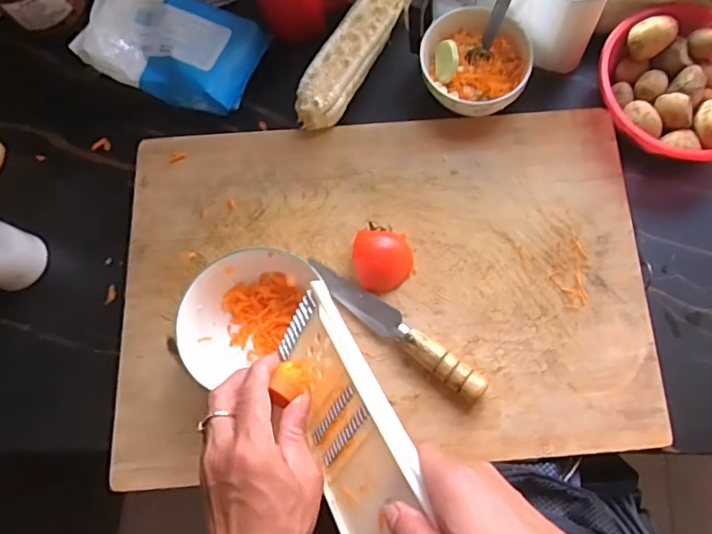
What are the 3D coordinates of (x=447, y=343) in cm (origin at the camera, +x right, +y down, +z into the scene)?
(8.7, 7.1, 48.8)

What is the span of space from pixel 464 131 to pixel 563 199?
126mm

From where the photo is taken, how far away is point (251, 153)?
567 mm

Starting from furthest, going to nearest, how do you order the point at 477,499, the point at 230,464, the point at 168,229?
the point at 168,229
the point at 230,464
the point at 477,499

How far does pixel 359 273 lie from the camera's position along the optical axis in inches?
19.47

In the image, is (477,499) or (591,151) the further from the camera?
(591,151)

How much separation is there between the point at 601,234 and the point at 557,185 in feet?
0.219

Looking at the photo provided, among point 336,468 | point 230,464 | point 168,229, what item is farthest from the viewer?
point 168,229

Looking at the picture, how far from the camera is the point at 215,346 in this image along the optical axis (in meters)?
0.490

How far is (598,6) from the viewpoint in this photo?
0.476 metres

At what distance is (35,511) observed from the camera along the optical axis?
1051mm

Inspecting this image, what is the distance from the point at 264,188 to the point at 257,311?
13.1cm

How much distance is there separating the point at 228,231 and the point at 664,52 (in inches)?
19.27

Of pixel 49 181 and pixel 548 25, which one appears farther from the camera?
pixel 49 181

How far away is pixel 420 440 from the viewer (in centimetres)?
46.5

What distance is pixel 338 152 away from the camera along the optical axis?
54.9cm

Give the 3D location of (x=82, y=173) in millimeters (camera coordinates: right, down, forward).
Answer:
(-282, -99, 597)

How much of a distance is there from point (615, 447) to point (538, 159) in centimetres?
28.5

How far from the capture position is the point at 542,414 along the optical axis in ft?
1.505

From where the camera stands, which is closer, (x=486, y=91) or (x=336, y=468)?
(x=336, y=468)

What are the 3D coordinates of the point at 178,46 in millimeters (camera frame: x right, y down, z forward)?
(-180, -229, 572)

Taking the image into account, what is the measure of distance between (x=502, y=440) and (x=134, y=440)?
13.02 inches

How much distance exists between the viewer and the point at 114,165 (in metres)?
0.590
